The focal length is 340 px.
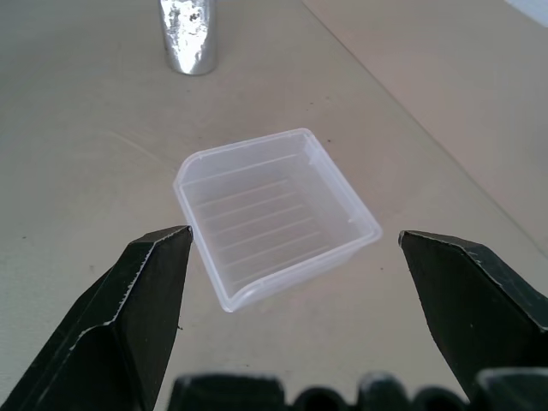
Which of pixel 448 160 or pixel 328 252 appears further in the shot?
pixel 448 160

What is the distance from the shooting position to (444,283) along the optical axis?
0.267ft

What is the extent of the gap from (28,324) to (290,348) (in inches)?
6.22

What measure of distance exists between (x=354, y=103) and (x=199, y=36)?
178 mm

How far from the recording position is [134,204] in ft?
0.83

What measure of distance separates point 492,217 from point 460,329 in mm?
291

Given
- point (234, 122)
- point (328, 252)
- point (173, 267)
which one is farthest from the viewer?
point (234, 122)

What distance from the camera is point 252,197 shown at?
0.908 feet

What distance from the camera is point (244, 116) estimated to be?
0.33 meters

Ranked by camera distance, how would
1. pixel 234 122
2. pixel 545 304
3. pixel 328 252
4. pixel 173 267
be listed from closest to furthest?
pixel 545 304 → pixel 173 267 → pixel 328 252 → pixel 234 122

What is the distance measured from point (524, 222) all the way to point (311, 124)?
0.22 meters

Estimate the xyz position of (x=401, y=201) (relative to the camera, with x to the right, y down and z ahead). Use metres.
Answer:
(0.118, -0.003, 0.302)

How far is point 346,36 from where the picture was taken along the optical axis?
461mm

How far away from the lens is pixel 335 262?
0.810 ft

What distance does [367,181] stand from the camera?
0.31 meters

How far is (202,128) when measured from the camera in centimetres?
31.2

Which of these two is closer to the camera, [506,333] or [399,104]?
[506,333]

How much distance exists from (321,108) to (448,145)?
145 mm

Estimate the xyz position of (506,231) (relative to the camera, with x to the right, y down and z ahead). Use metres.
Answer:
(0.218, 0.024, 0.307)

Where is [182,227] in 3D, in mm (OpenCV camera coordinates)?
(-25, 7, 99)

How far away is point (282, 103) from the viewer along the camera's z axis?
0.35m

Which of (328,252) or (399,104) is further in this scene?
(399,104)

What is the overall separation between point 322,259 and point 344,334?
0.05m
